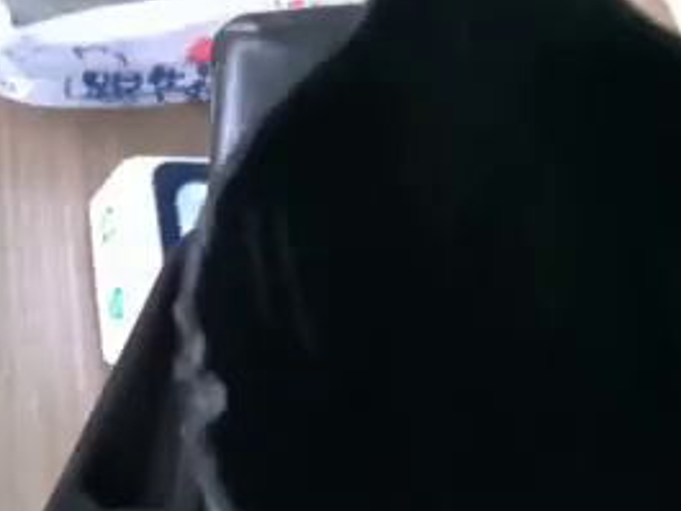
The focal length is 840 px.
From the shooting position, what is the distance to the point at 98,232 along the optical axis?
16.53 inches

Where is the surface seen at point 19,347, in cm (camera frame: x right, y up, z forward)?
(-15.5, -4.5, 39.5)

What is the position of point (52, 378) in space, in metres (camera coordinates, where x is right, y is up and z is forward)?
(-0.140, -0.060, 0.397)

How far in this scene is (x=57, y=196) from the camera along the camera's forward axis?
0.445 m

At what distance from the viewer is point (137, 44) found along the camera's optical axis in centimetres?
42.9

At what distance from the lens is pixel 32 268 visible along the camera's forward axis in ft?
1.369

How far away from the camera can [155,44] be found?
17.10 inches

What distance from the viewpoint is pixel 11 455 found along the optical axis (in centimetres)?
37.0

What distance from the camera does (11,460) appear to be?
369 millimetres

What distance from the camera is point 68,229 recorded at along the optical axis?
43.8 cm

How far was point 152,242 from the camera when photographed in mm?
391

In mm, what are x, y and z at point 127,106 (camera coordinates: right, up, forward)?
(-127, 88, 495)

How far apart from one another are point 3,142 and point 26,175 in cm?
2.2
